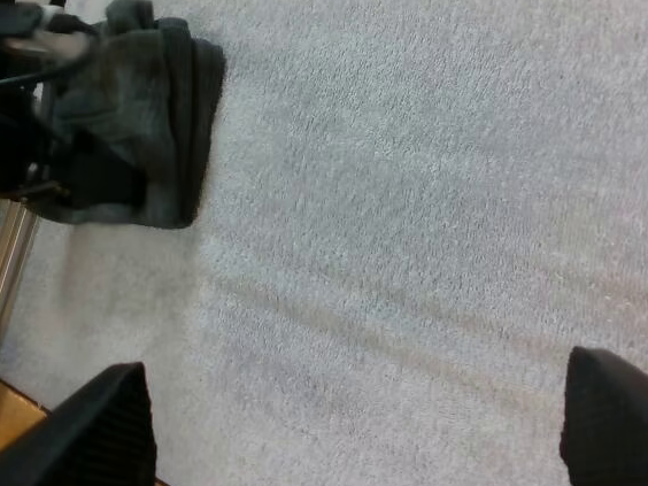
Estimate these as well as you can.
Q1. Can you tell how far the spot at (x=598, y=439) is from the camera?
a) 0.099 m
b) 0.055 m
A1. a)

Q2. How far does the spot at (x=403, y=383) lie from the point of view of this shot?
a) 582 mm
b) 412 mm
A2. b)

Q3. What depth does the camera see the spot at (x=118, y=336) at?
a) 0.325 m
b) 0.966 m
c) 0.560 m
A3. c)

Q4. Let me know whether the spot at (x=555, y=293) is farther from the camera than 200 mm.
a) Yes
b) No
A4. a)

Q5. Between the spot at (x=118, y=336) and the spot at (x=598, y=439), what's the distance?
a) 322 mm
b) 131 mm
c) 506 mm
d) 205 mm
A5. c)

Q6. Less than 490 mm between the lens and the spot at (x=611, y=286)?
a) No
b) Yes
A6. b)

